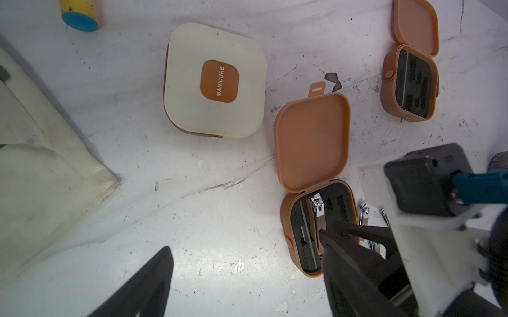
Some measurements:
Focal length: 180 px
Based on the hand-eye camera, up or down to aim at the shut cream case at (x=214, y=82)?
Options: down | up
up
Need the left-right offset of the shut cream case wrt the fingertips.
Options: left 1.5 inches | right 1.5 inches
left 1.5 inches
Along the approach direction, how far must the gripper still advance to reach the shut cream case?
Options: 11.6 inches | 5.6 inches
5.6 inches
